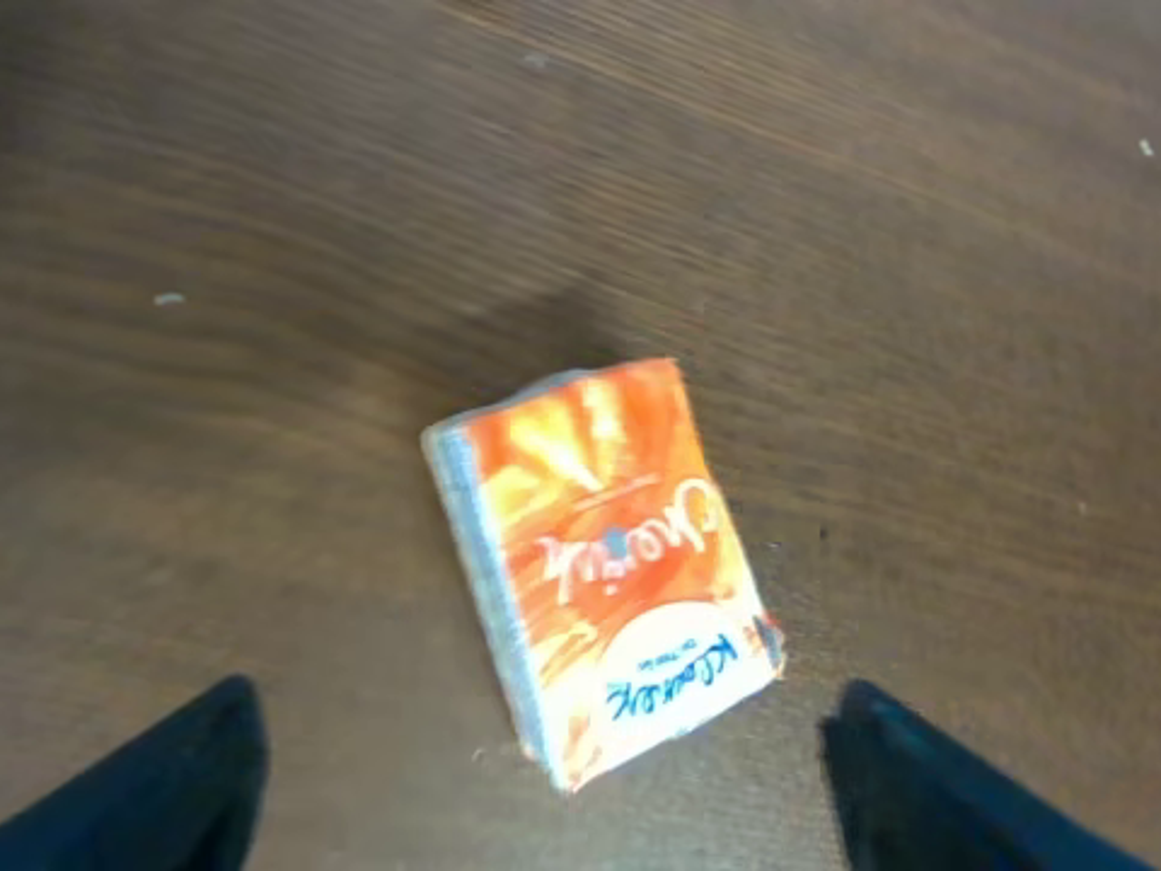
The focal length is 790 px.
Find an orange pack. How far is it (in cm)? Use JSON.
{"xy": [632, 637], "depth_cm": 15.3}
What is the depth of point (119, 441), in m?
0.16
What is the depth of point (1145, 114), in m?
0.25
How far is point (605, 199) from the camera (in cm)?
19.4
